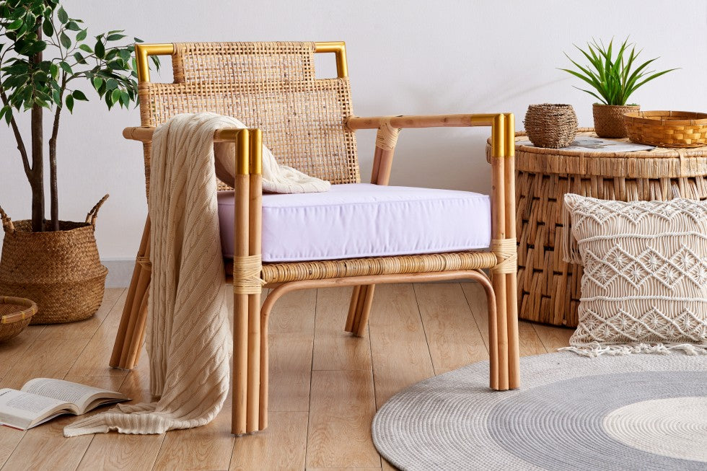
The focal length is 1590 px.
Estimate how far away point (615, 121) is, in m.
4.917
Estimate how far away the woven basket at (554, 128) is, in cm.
466.7
